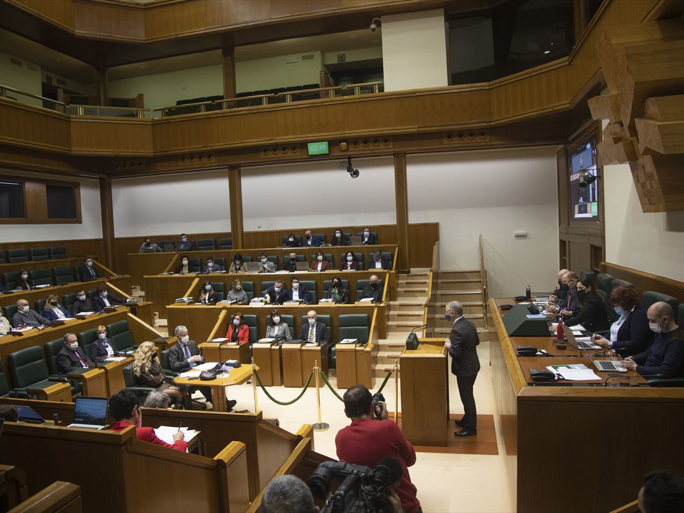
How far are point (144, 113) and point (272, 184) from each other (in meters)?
3.79

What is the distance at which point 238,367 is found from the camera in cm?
643

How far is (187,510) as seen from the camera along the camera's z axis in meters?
3.02

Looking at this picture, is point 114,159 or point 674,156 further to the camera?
point 114,159

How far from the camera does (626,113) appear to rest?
4538 millimetres

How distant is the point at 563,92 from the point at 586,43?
5.07 ft

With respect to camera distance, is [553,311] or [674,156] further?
[553,311]

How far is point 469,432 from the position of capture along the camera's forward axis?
540cm

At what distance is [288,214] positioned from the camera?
1407 cm

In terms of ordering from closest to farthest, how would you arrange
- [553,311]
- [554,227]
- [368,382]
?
1. [553,311]
2. [368,382]
3. [554,227]

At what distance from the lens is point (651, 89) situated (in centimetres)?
411

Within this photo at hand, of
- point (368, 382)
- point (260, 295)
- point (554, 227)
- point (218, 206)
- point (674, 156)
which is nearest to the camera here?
point (674, 156)

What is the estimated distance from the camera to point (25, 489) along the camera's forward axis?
2.26 meters

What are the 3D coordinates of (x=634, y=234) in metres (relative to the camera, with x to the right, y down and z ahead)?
(3.51, -0.26, 5.99)

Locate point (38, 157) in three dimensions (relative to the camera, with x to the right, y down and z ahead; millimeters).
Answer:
(-7051, -2299, 11529)

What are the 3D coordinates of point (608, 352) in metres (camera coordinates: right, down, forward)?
(2.22, 0.80, 4.18)

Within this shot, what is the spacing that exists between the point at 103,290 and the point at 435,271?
7.08 metres

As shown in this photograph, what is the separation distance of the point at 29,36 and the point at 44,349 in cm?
892

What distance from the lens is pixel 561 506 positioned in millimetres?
3029

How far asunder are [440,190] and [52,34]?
10.2 meters

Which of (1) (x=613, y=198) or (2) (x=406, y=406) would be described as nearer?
(2) (x=406, y=406)

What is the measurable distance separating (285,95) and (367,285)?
528 centimetres

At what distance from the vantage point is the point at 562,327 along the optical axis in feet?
15.0
